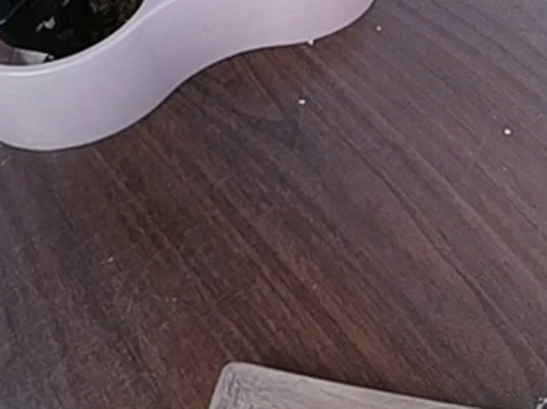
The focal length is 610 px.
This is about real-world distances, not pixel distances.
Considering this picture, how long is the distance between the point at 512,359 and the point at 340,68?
0.654 feet

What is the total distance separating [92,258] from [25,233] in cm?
4.4

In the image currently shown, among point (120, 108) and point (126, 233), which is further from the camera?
point (120, 108)

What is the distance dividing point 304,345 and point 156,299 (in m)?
0.075

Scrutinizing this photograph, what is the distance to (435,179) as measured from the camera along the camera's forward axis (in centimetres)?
32.1

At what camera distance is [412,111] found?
34.8 cm

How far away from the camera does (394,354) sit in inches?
10.60

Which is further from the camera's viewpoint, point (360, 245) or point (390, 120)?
point (390, 120)

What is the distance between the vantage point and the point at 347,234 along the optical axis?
0.999 feet

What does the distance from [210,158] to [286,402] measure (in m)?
0.150

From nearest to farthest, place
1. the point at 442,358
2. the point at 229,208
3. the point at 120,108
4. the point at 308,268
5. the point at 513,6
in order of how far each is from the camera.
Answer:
1. the point at 442,358
2. the point at 308,268
3. the point at 229,208
4. the point at 120,108
5. the point at 513,6

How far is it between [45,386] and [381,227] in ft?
0.597

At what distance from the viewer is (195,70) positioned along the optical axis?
36.8 centimetres

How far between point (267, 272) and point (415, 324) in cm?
7.6

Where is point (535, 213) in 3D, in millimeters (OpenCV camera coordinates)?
(141, 6, 306)

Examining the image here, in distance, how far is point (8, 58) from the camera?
369 millimetres

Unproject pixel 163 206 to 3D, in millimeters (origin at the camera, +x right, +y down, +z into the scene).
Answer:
(-58, 1, 317)

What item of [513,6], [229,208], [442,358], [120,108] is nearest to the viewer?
[442,358]

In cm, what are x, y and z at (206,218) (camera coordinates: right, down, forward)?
(-3.5, 0.7, 31.3)

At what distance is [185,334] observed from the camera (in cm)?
27.7

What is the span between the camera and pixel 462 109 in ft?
1.137

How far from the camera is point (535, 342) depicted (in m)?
0.268

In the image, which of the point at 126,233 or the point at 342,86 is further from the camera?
the point at 342,86
